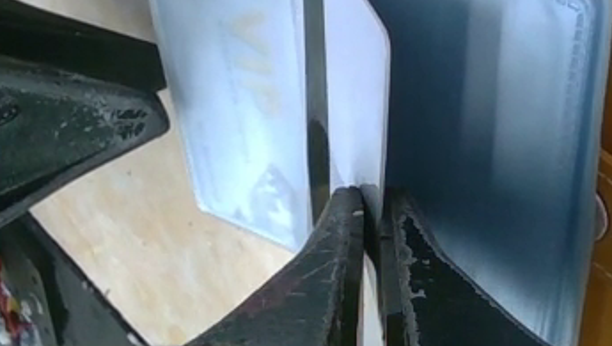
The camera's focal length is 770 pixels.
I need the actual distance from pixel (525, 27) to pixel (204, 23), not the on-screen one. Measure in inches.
Just about 3.9 inches.
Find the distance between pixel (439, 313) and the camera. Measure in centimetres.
Somewhere near 8.6 centimetres.
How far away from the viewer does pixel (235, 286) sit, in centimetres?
Approximately 26.6 centimetres.
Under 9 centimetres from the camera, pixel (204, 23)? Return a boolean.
False
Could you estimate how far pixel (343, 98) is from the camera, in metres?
It's 0.143 metres away.
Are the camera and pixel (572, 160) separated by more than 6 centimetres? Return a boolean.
True
